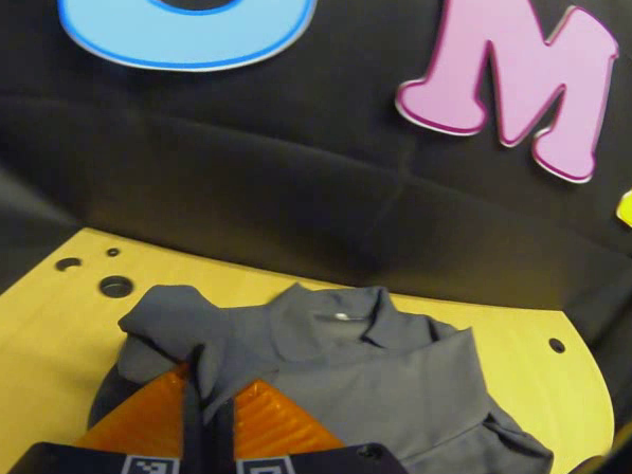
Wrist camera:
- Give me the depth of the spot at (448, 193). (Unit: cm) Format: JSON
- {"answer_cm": 42.4}
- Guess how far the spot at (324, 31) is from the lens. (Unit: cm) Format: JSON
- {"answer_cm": 28.5}
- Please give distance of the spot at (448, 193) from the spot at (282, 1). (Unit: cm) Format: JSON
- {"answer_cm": 32.1}
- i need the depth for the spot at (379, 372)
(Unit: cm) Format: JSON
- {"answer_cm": 38.2}
